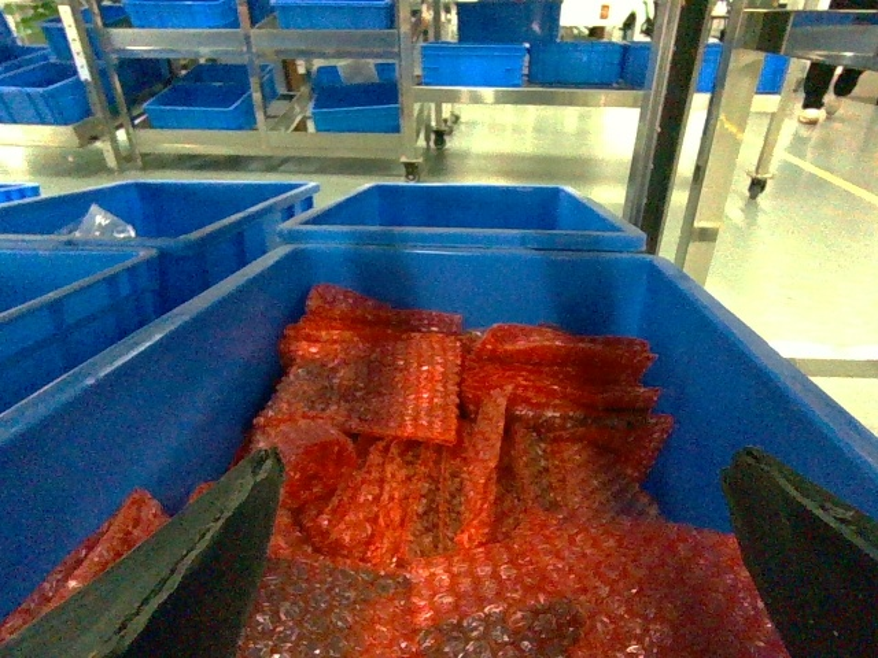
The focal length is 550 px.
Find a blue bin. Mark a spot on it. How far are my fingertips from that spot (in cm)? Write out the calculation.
Where the fingertips would meet: pixel (497, 466), depth ~ 10.1 cm
Blue bin: pixel (406, 215), depth ~ 92.9 cm
Ahead = object depth - fingertip depth = 92.9 - 10.1 = 82.8 cm
Right of the fingertips ~ -7.9 cm
Down from the fingertips ~ -23.6 cm
Total distance = sqrt(ahead**2 + right**2 + down**2) = sqrt(82.8**2 + (-7.9)**2 + (-23.6)**2) = 86.5 cm
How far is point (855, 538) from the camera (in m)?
0.077
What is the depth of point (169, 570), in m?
0.068
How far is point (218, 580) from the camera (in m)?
0.077
